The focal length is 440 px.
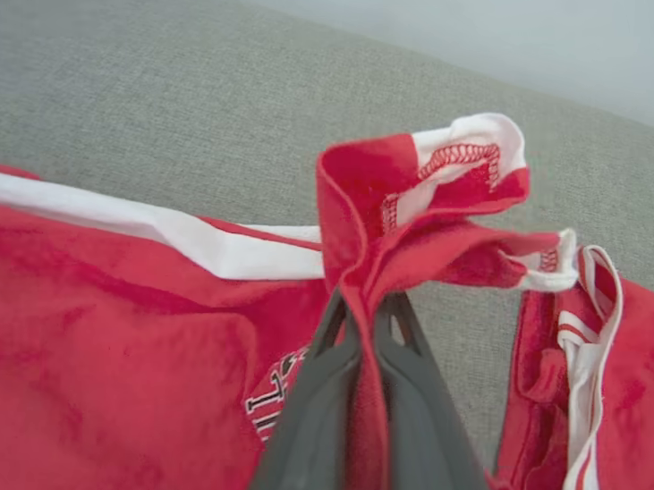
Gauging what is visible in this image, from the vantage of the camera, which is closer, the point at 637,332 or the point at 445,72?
the point at 637,332

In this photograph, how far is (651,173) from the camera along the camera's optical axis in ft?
0.95

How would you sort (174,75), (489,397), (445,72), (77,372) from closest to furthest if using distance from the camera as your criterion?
(77,372) < (489,397) < (174,75) < (445,72)

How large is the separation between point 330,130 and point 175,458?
0.18 meters

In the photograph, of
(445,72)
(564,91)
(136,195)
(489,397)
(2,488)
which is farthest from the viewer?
(564,91)

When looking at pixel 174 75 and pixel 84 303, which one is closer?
pixel 84 303

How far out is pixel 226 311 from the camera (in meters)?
0.18

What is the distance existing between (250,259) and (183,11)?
0.661ft

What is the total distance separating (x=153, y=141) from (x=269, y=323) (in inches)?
4.65

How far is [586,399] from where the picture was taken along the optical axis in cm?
16.1

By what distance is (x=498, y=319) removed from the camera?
0.21m

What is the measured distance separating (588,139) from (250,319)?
0.874ft

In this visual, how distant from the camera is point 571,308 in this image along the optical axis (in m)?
0.19

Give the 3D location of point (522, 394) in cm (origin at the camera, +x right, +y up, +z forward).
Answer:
(8.6, -6.6, 18.0)

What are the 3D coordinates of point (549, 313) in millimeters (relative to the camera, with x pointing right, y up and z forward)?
(107, -32, 197)

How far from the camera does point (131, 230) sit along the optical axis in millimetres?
190

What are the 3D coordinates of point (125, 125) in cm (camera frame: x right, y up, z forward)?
(-10.1, 6.0, 23.9)

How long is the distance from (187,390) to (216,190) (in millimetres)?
100

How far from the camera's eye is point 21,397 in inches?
6.22

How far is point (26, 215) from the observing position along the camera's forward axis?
19.2 centimetres

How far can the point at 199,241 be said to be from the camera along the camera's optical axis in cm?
19.1
